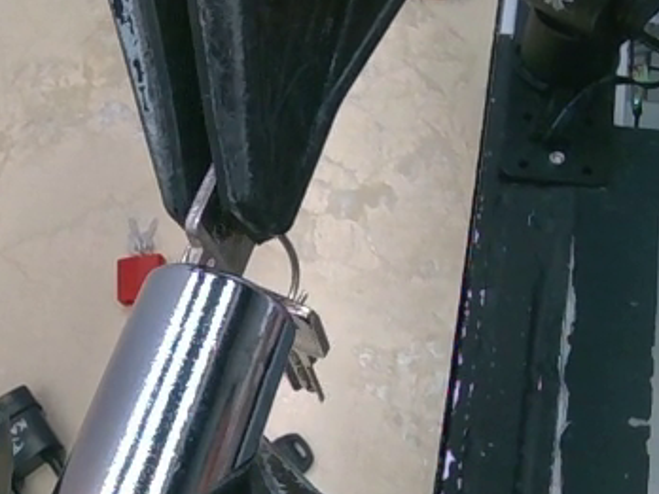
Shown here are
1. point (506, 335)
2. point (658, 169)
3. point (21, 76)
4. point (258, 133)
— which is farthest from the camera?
point (21, 76)

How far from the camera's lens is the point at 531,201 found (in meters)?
0.592

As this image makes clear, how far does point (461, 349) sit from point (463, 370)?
1.4 centimetres

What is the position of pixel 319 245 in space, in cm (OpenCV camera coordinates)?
(-0.9, -0.1, 58.4)

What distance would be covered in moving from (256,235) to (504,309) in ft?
1.456

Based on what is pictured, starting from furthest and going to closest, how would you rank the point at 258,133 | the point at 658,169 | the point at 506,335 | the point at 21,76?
the point at 21,76
the point at 658,169
the point at 506,335
the point at 258,133

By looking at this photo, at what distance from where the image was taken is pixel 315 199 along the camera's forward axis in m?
0.602

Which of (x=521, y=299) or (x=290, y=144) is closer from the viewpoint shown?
(x=290, y=144)

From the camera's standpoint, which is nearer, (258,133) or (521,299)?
(258,133)

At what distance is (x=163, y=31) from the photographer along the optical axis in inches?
5.07

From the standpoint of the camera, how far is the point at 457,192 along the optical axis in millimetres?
603

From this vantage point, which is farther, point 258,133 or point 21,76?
point 21,76

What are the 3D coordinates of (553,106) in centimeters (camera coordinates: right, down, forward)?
(15.1, -9.6, 61.6)

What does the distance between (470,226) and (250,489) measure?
1.622 feet

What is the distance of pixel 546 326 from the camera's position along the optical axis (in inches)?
21.64

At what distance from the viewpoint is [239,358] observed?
0.109m

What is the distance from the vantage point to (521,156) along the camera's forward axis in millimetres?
605

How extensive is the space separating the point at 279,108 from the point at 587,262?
0.473 metres

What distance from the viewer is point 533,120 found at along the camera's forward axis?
61.7 centimetres

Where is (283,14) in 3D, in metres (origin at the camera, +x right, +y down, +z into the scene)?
(-0.008, -0.036, 0.130)

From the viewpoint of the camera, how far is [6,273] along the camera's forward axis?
1.885 feet

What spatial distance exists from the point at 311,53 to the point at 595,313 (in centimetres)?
45.2

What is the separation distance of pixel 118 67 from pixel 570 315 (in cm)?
39.3
